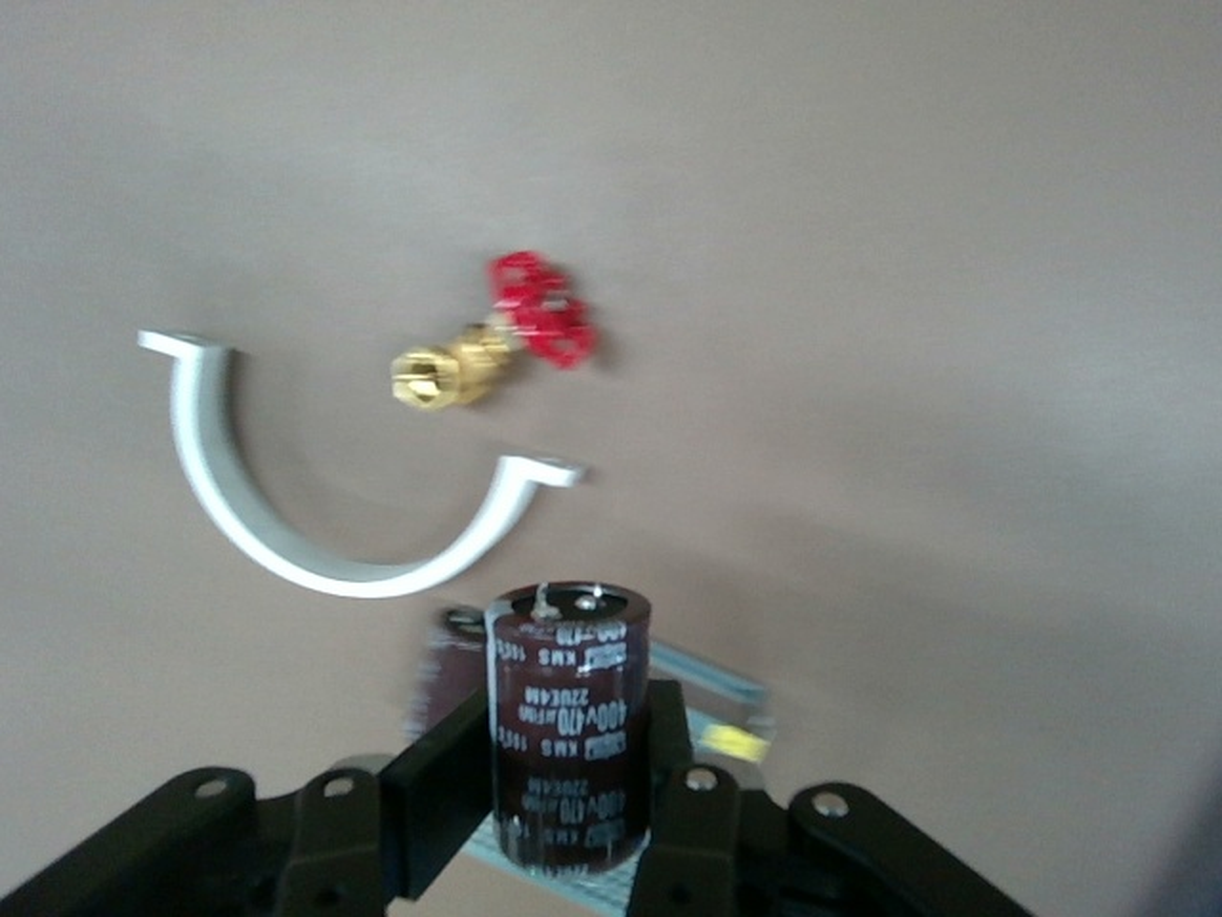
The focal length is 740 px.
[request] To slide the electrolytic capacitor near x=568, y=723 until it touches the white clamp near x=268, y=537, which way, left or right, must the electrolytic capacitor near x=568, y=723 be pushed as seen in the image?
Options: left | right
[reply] left
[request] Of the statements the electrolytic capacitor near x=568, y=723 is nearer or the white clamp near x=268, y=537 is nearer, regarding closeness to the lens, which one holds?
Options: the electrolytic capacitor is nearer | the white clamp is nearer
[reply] the electrolytic capacitor is nearer
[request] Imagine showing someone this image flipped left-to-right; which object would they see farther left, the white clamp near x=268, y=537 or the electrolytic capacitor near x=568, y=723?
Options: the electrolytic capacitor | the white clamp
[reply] the electrolytic capacitor
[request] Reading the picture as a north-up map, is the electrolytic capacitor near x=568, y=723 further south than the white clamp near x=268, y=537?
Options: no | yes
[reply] yes
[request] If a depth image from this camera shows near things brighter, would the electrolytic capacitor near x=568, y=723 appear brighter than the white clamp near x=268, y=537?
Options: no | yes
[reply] yes
